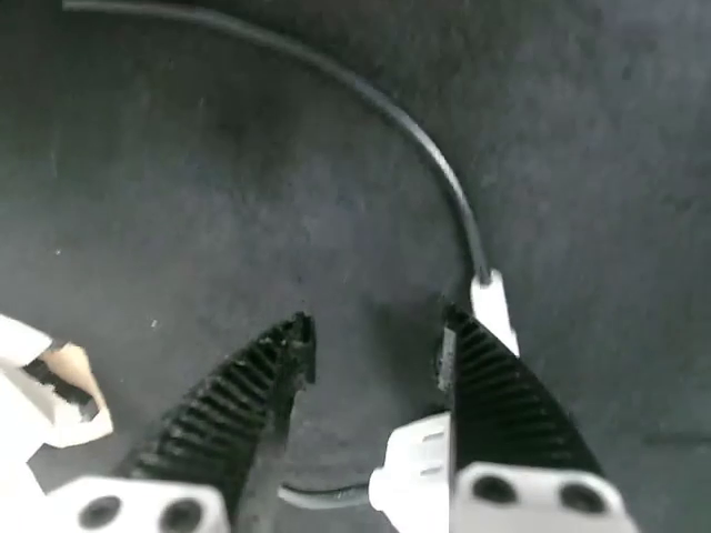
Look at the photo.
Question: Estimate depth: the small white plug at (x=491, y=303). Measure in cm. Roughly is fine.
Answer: approx. 14 cm

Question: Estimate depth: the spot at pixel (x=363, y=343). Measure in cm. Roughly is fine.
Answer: approx. 17 cm

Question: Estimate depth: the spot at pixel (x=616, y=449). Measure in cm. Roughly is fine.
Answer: approx. 16 cm

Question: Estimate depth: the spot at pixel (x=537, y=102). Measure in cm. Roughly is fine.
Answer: approx. 11 cm

